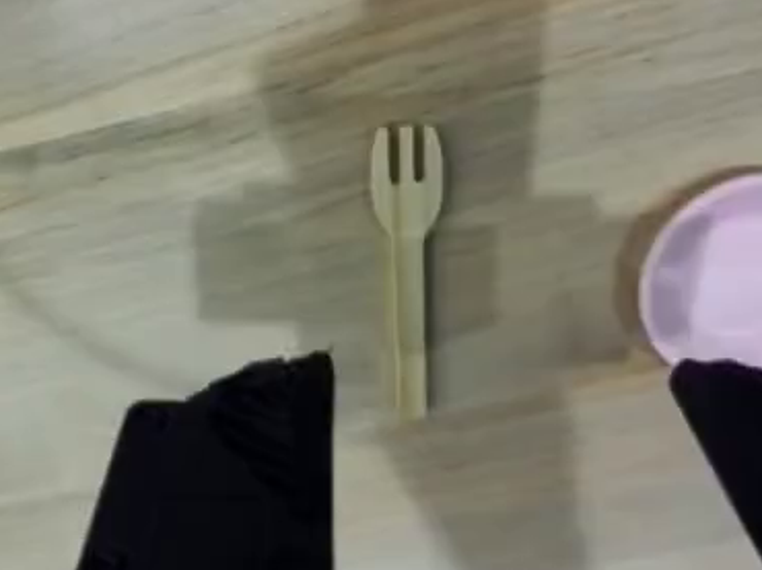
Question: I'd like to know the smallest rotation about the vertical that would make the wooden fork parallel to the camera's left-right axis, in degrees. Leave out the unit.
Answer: 90

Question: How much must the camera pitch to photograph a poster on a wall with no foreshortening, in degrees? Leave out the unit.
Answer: 71

